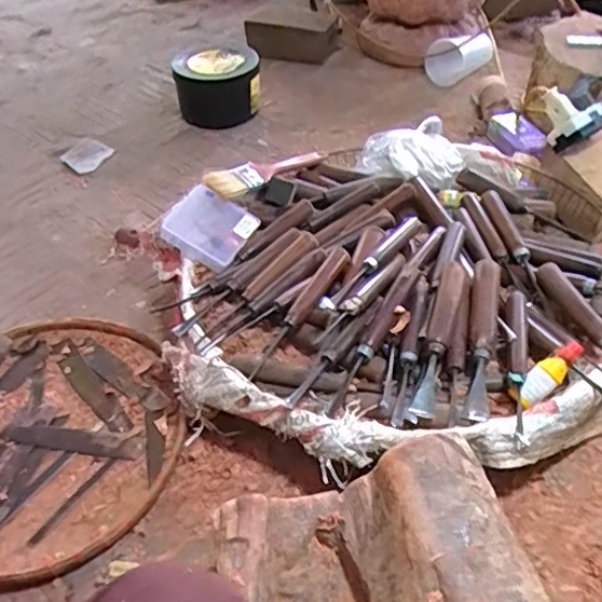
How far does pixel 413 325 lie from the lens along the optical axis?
600mm

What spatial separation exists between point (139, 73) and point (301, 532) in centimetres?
107.5

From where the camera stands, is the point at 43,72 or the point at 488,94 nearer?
the point at 488,94

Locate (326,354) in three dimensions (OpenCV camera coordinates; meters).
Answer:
(0.024, 0.050, 0.576)

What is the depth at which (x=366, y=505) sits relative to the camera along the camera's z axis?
472 mm

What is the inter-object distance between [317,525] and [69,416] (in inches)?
12.55

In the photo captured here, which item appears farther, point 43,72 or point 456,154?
point 43,72

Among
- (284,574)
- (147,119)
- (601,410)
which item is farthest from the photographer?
(147,119)

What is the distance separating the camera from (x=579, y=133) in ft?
2.44

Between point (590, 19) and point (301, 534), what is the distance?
89.7 cm

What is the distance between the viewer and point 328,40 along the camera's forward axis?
1.17m

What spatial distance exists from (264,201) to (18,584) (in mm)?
480

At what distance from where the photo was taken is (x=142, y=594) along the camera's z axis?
0.33 m

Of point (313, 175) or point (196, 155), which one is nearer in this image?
point (313, 175)

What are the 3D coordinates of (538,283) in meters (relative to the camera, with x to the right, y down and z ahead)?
(0.246, -0.018, 0.640)

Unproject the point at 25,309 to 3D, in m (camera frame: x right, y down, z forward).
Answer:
(-0.353, 0.010, 0.794)

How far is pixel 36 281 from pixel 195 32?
0.78 metres

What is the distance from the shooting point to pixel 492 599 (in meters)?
0.40

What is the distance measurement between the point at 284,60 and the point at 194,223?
0.60 m

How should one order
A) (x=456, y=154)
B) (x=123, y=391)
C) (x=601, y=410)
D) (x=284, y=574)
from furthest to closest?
(x=456, y=154) > (x=123, y=391) > (x=601, y=410) > (x=284, y=574)

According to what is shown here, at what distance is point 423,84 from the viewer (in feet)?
3.62

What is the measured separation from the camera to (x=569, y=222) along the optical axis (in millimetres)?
752

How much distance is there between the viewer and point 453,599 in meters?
0.40
